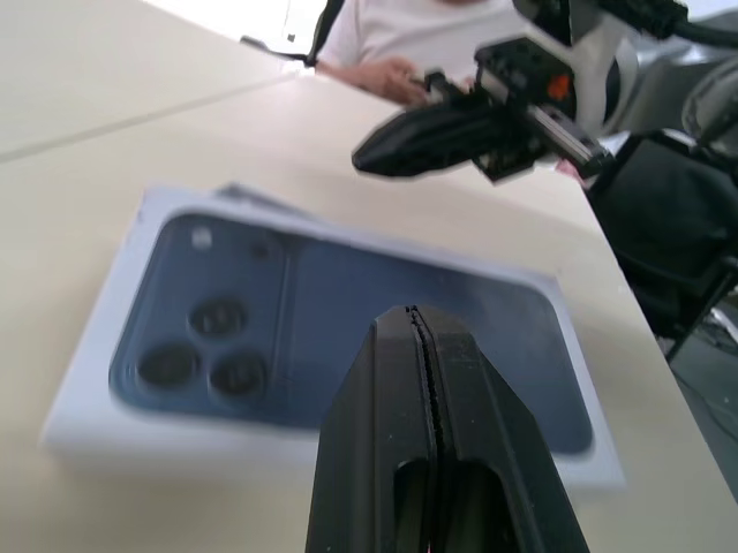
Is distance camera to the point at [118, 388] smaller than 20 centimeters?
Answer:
Yes.
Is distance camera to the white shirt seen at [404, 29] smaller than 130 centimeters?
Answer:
Yes.
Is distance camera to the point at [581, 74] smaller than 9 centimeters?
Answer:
No.
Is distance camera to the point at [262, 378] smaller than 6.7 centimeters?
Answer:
No.
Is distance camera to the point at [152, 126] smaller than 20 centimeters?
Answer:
No.
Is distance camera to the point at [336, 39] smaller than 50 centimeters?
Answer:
No.
